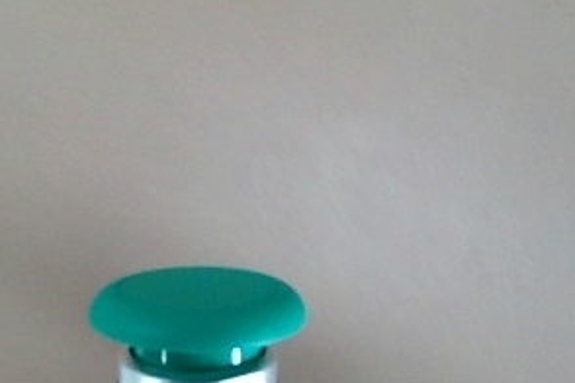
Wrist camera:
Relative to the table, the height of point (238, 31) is 0.0 cm.
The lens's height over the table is 41.4 cm.
